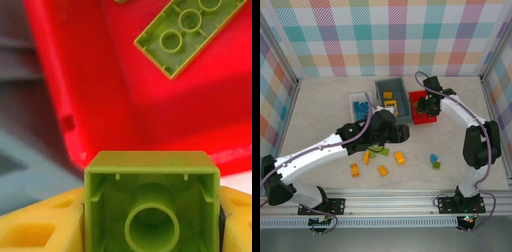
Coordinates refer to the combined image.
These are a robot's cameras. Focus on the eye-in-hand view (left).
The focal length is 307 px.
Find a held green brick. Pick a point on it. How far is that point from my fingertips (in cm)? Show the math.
Where the fingertips would meet: pixel (151, 202), depth ≈ 9.3 cm
Held green brick: pixel (151, 198), depth ≈ 7.2 cm
Ahead = object depth - fingertip depth = 7.2 - 9.3 = -2.1 cm
Right of the fingertips ≈ 0.0 cm
Down from the fingertips ≈ -0.9 cm
Total distance = √(ahead² + right² + down²) = √((-2.1)² + 0.0² + (-0.9)²) = 2.3 cm
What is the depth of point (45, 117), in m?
0.146
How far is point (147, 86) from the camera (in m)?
0.202
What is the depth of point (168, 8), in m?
0.175
